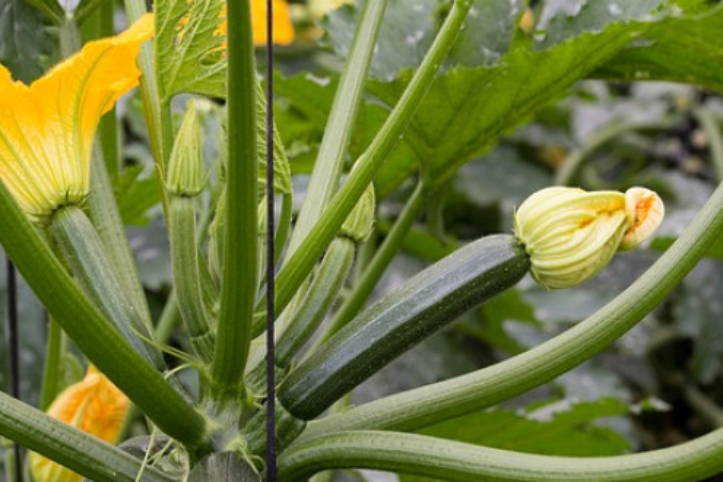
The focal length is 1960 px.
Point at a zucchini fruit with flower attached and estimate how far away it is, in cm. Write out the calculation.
Location: (472, 281)
Edge pixels: (279, 392), (647, 190)
Size in pixels = √((647 - 279)² + (392 - 190)²) = 420 px
Physical size ≈ 23.5 cm
Depth = focal length × physical size / size in pixels = 1960 × 23.5 / 420 = 109.7 cm
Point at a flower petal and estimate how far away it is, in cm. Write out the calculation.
Location: (83, 102)
Edge pixels: (51, 200), (145, 15)
Size in pixels = √((145 - 51)² + (200 - 15)²) = 208 px
Physical size ≈ 11.8 cm
Depth = focal length × physical size / size in pixels = 1960 × 11.8 / 208 = 111.2 cm
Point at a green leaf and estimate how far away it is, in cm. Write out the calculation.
Location: (494, 101)
Edge pixels: (377, 177), (693, 19)
Size in pixels = √((693 - 377)² + (177 - 19)²) = 353 px
Physical size ≈ 24.7 cm
Depth = focal length × physical size / size in pixels = 1960 × 24.7 / 353 = 137.1 cm
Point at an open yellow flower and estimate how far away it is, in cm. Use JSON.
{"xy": [13, 123], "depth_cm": 111.1}
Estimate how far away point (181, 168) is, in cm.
109.6
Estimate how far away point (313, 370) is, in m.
1.10
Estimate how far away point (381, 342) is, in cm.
109.3
